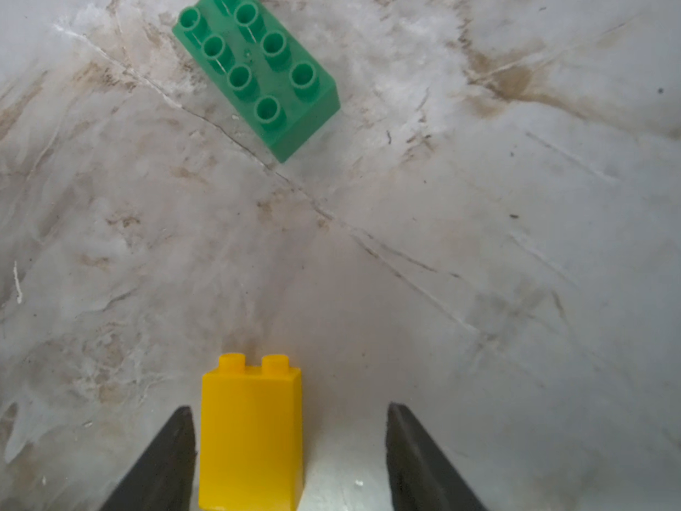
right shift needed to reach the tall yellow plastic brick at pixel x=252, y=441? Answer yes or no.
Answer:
No
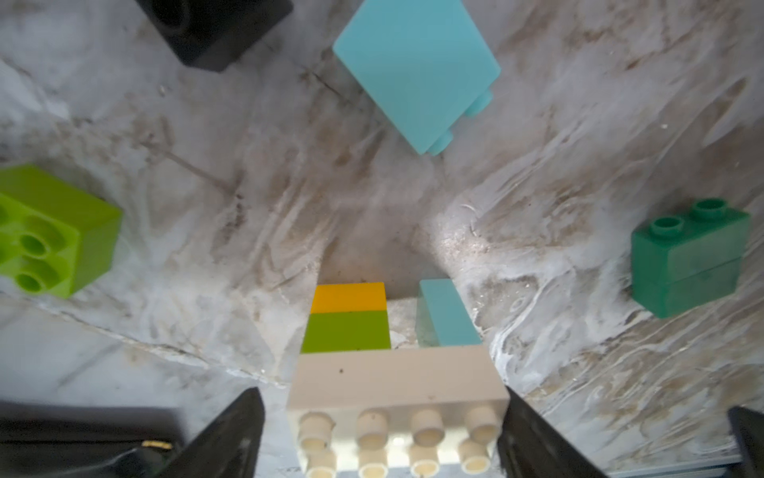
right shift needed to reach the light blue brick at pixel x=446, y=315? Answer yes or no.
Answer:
Yes
